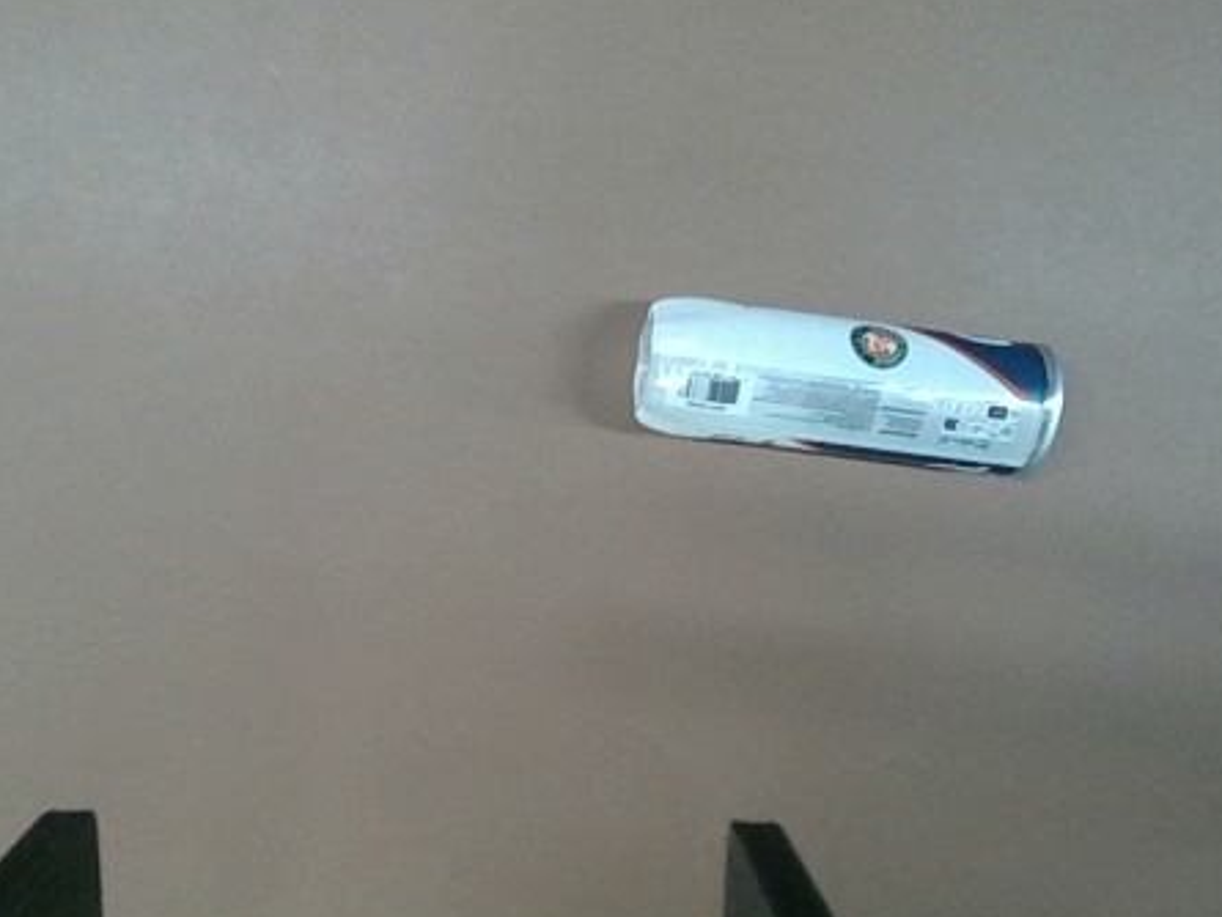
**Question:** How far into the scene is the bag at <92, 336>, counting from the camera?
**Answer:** I can't find the bag in this picture.

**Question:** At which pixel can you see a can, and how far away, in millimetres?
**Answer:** <849, 382>, 549 mm

